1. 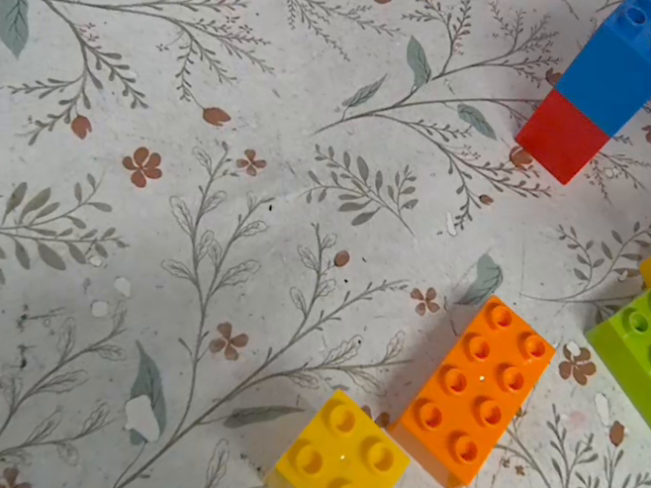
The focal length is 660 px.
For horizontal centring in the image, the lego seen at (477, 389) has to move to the left.
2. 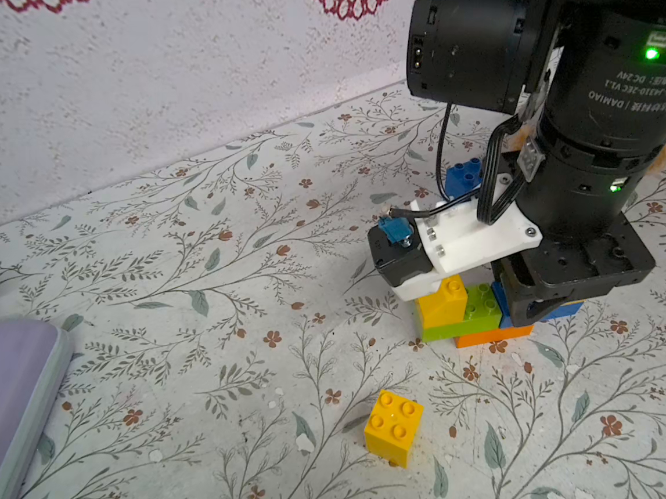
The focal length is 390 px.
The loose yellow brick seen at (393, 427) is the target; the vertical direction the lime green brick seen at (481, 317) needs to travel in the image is down.
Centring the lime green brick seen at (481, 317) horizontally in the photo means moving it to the left.
